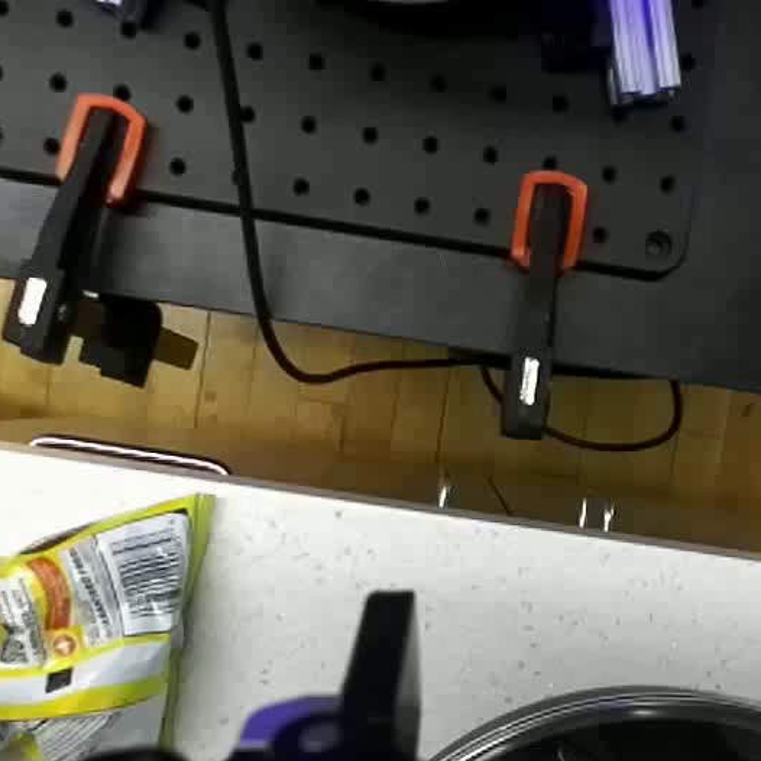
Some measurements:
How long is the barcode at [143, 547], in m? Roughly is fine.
around 0.04 m
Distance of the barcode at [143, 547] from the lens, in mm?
around 396 mm
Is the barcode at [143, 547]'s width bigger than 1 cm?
yes
